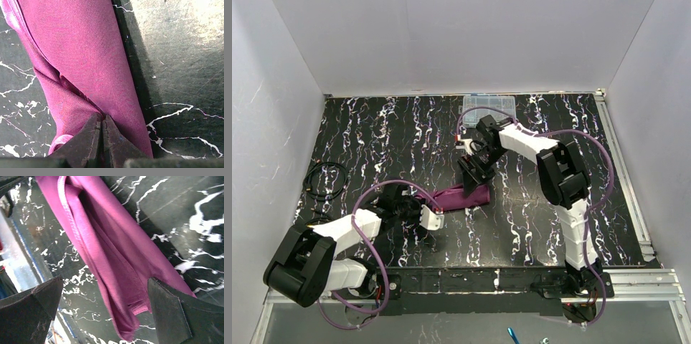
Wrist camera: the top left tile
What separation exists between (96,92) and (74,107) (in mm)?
21

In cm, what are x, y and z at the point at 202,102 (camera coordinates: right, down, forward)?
(4.8, 1.0, 11.8)

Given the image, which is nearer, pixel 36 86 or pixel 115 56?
pixel 115 56

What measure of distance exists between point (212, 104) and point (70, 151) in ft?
0.253

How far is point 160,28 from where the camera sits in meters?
0.122

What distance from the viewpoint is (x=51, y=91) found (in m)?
0.147

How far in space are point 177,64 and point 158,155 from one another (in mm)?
60

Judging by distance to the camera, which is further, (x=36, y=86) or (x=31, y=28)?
(x=36, y=86)

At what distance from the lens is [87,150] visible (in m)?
0.084

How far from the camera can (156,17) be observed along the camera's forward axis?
0.398 feet

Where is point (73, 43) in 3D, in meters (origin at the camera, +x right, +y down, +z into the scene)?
(-0.022, -0.023, 0.127)

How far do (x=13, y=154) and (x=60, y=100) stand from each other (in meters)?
0.145

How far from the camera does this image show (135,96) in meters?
0.130

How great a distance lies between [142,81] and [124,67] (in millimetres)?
17

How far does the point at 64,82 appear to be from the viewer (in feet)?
0.476

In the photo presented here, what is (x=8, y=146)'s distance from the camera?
0.805 feet

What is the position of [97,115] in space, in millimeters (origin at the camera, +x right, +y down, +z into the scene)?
(-9, 20, 136)

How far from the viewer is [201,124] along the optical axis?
0.399ft

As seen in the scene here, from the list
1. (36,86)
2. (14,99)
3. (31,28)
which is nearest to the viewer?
(31,28)

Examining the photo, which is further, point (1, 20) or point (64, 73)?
point (1, 20)

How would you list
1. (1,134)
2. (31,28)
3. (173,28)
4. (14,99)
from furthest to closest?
(1,134), (14,99), (31,28), (173,28)

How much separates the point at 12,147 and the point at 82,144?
188mm

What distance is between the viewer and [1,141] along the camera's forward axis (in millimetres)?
253
